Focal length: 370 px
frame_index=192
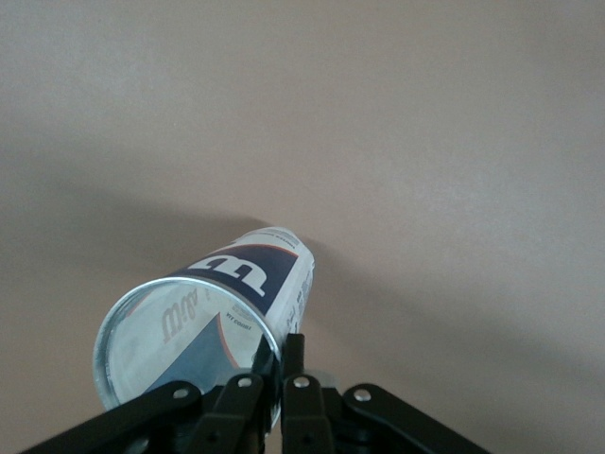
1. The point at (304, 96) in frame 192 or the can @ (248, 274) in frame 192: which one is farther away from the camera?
point at (304, 96) in frame 192
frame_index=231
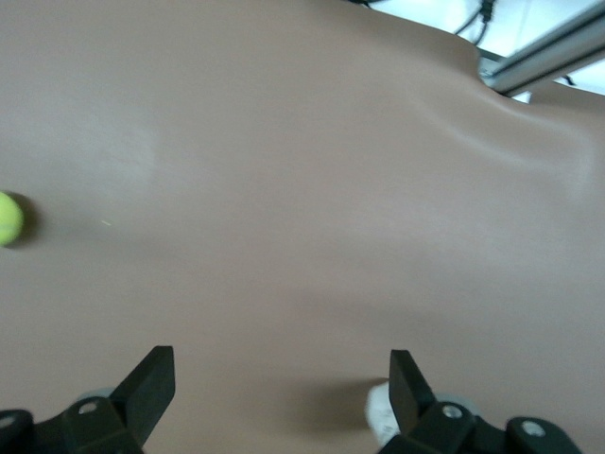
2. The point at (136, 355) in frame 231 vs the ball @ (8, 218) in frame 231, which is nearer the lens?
ball @ (8, 218) in frame 231
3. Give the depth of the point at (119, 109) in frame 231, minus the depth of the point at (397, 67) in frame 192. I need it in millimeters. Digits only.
89
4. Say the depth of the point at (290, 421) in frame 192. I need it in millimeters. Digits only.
95
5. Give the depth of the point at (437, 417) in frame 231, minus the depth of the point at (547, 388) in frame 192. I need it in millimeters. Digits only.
-314
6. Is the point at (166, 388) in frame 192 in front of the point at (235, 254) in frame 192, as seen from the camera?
yes
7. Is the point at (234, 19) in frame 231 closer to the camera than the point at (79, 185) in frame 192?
no
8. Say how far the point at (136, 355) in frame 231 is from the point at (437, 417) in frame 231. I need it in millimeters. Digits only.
462
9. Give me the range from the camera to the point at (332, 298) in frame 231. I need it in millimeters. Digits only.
495
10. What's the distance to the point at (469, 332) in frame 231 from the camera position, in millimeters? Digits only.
520
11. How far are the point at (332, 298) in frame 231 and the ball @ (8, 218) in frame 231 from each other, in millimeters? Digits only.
395
